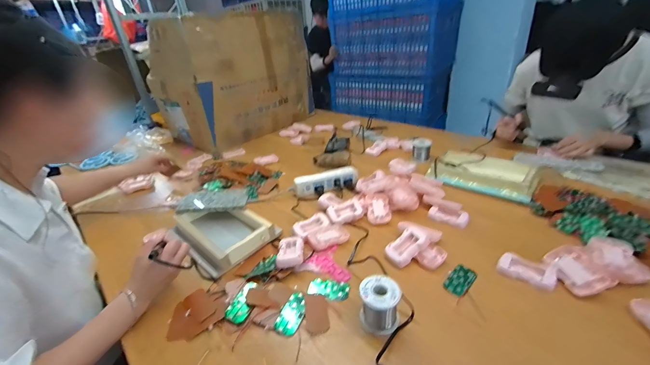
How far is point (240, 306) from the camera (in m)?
0.495
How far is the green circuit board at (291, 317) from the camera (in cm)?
48.0
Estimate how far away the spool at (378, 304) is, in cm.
44.9
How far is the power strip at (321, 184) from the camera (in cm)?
81.0
